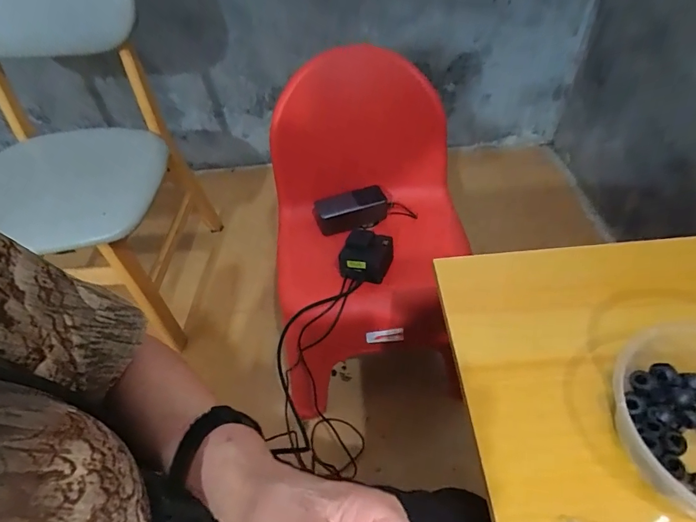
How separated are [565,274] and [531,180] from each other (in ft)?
3.297

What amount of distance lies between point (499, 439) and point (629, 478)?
0.091 meters

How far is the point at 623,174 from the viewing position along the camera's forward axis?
3.695 feet

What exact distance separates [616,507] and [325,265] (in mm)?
526

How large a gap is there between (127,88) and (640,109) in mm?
1329

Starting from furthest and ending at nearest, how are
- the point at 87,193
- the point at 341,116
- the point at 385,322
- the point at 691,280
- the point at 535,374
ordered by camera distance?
1. the point at 87,193
2. the point at 341,116
3. the point at 385,322
4. the point at 691,280
5. the point at 535,374

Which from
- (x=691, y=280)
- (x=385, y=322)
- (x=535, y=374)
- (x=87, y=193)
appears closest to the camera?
(x=535, y=374)

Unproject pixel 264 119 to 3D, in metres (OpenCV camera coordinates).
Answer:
(-0.265, -0.446, 1.326)

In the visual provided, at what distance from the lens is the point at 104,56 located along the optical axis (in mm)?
1109

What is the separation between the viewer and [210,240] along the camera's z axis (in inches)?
48.17

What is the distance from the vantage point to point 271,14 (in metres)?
1.023

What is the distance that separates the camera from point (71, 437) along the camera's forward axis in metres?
0.189

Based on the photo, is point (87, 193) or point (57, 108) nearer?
point (87, 193)

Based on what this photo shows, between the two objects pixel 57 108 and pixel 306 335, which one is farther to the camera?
pixel 57 108

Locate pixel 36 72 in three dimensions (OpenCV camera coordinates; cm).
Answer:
(-86.6, -52.3, 116.5)

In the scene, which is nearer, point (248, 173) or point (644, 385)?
point (644, 385)

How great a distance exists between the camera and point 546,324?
0.396 metres

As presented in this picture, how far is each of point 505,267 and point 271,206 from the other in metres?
0.957

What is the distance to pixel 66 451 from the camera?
0.599 ft

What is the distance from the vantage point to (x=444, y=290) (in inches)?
16.78

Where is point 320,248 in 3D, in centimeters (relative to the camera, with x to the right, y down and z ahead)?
(-5.1, -2.4, 77.1)

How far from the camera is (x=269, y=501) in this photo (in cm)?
20.2

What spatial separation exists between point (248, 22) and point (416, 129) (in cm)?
65.7
